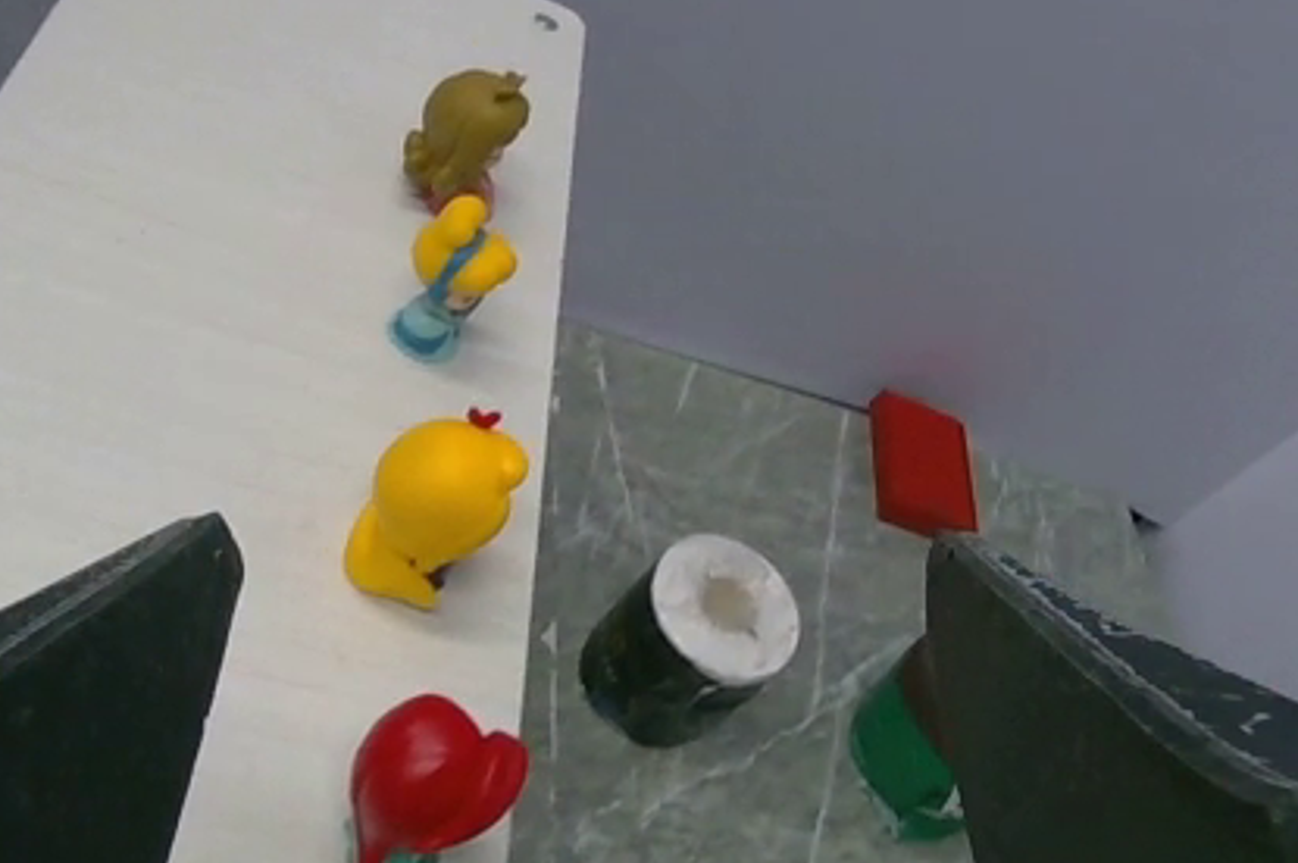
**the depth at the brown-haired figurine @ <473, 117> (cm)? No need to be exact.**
approx. 42 cm

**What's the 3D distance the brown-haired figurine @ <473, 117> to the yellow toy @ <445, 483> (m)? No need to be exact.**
approx. 0.16 m

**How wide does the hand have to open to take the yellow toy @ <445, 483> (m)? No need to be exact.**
approx. 0.03 m

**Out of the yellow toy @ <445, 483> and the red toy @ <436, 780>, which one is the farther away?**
the yellow toy

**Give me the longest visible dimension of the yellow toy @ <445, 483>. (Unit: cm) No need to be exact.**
approx. 6 cm

